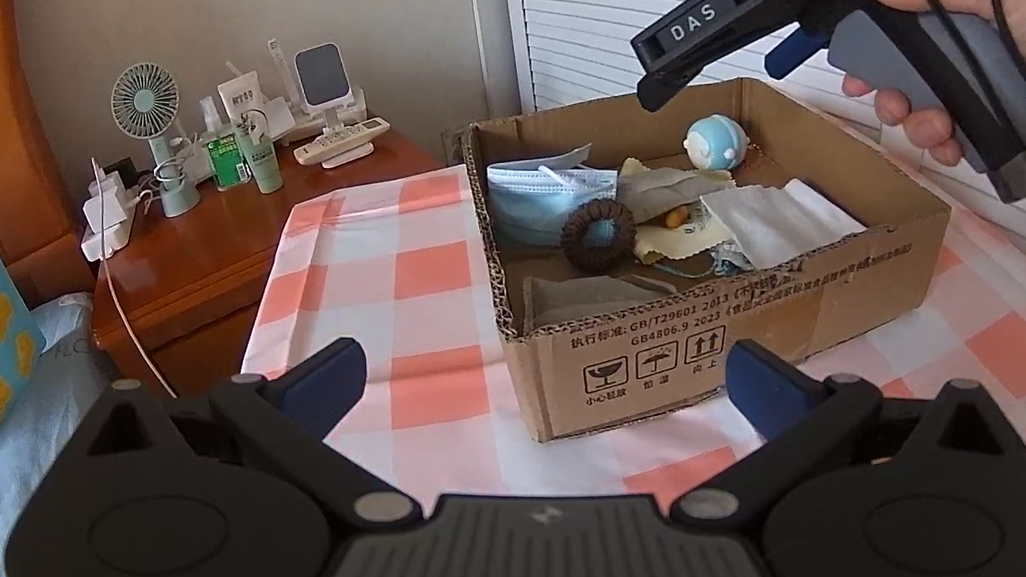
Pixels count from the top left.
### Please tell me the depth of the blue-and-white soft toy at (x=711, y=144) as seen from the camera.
Maybe 16.3 inches.

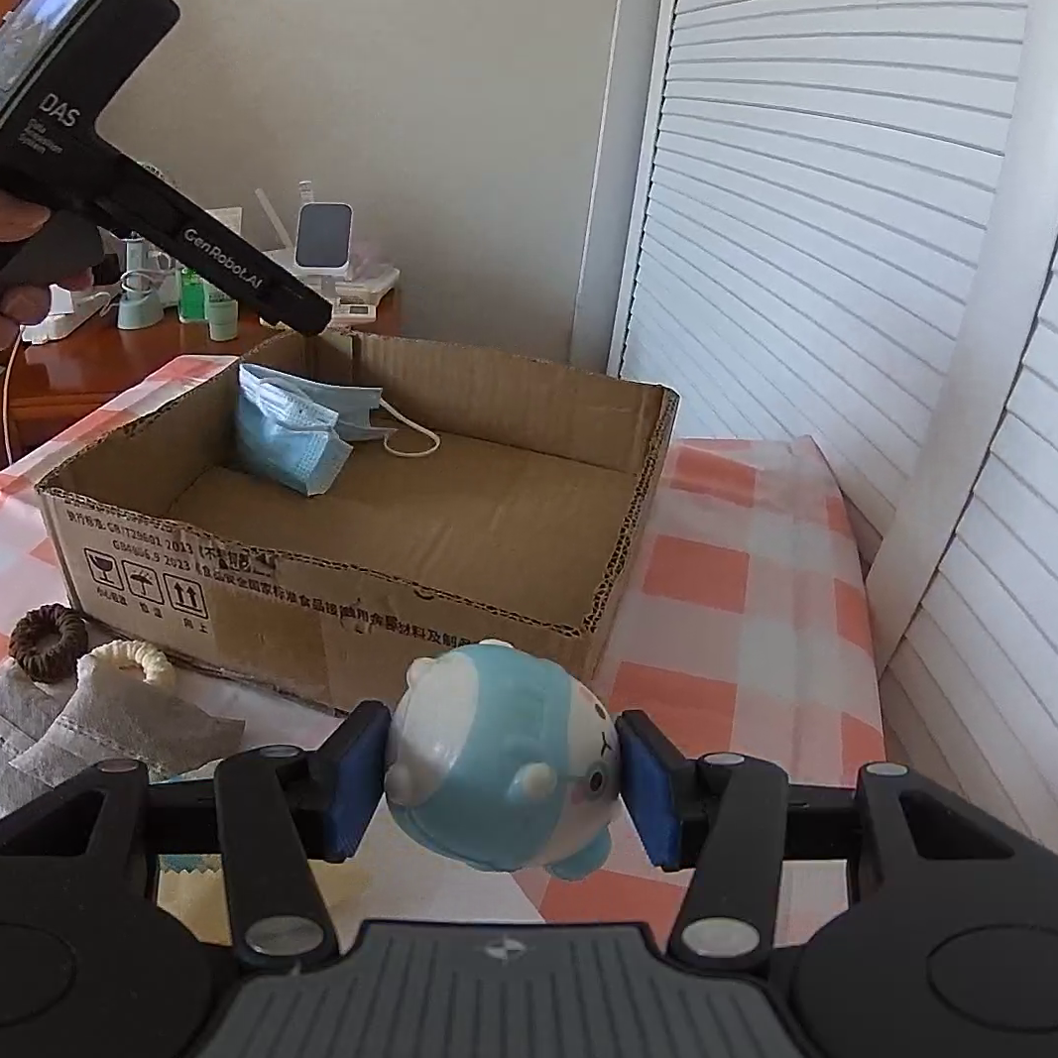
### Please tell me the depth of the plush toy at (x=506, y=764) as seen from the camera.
Maybe 4.5 inches.

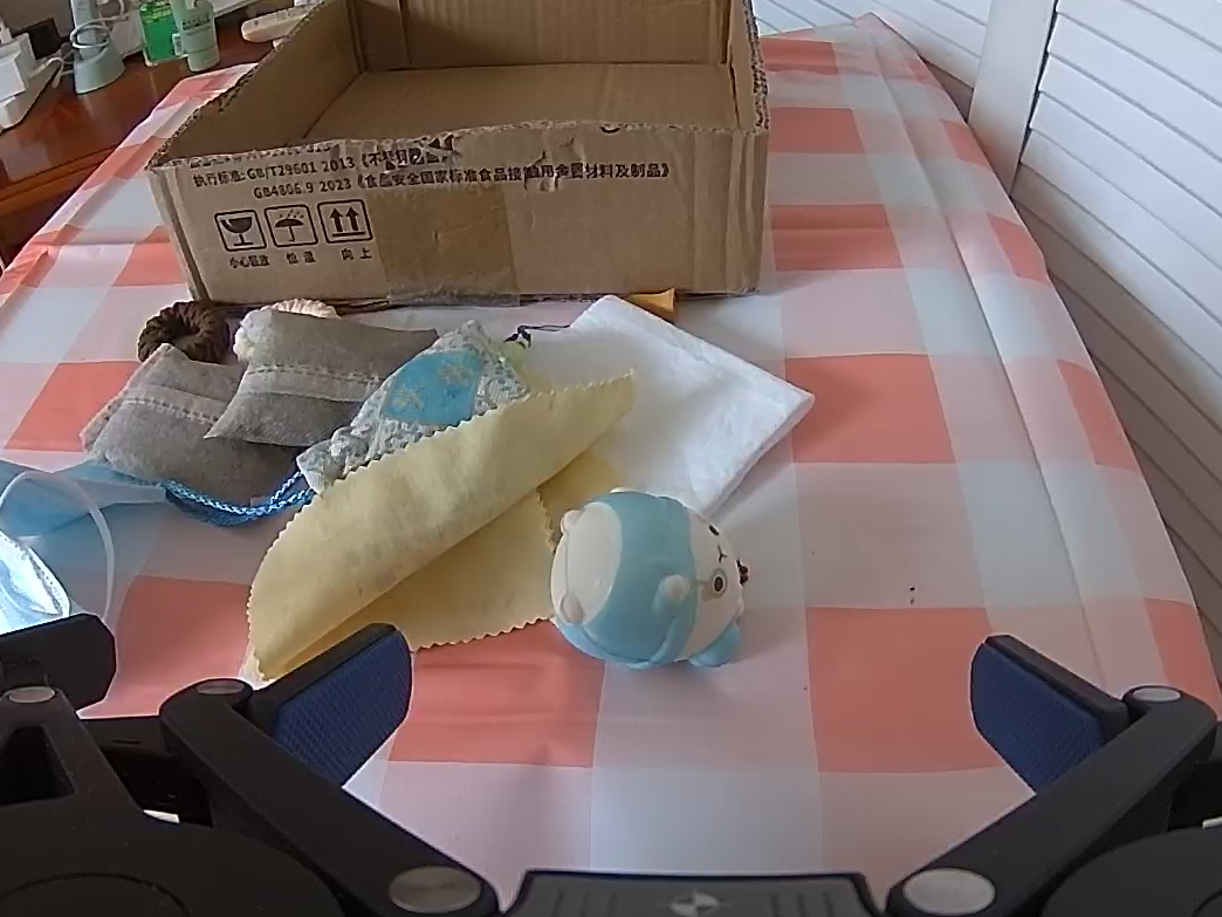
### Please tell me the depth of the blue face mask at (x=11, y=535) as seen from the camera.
Maybe 8.2 inches.

